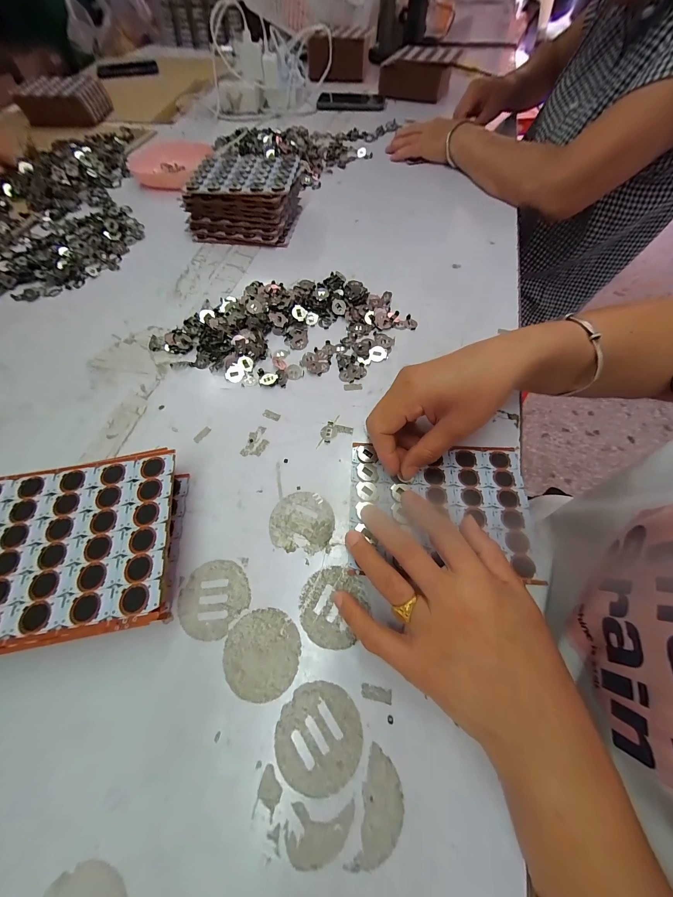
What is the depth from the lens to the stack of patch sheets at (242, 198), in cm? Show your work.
Edge pixels: (182, 197), (299, 197)
Actual span parallel to the image plane ≈ 17.6 cm
Apparent span = 299 - 182 = 117 px
Focal length ≈ 300 px
Depth = focal length · actual span / apparent span = 300 · 17.6 / 117 = 45.1 cm
